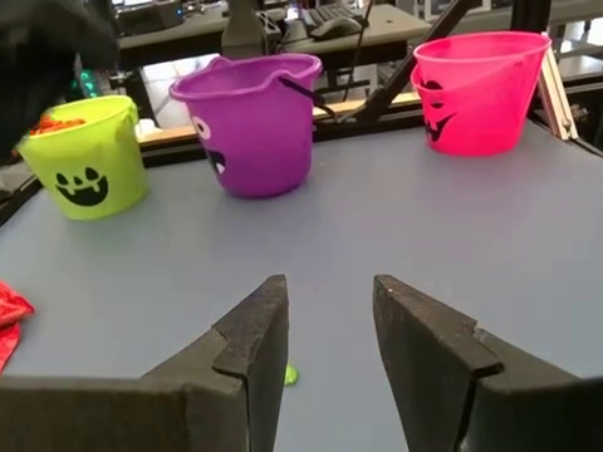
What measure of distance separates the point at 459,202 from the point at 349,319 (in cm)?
19.0

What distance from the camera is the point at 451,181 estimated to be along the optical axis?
450mm

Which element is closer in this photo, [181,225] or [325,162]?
[181,225]

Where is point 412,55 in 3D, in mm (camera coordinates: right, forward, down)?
(150, 551, -229)

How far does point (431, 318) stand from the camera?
0.256 ft

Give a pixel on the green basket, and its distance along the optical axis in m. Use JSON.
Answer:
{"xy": [84, 170], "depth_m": 0.457}

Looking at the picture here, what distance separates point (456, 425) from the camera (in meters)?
0.064

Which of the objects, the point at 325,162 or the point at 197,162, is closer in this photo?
the point at 325,162

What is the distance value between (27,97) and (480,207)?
0.384 m

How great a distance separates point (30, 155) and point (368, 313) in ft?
1.321

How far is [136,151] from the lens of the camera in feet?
1.664

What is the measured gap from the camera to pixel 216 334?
0.072 m

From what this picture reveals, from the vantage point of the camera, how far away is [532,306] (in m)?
0.284

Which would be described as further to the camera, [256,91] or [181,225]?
[181,225]

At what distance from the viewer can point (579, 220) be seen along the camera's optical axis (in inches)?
14.09

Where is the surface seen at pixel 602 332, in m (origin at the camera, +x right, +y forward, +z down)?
(0.191, 0.259, 0.068)

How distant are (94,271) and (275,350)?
1.234 ft

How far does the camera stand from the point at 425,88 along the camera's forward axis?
0.483 meters
